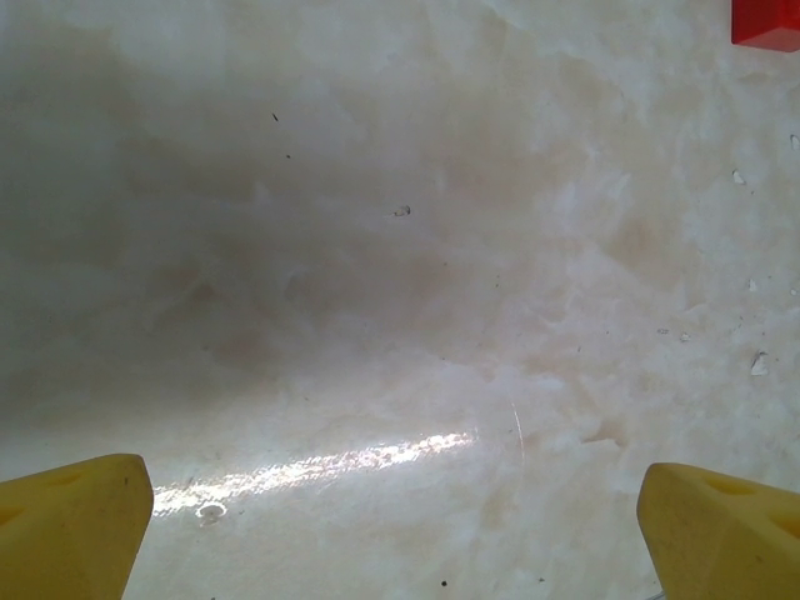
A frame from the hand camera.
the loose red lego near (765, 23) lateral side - Right
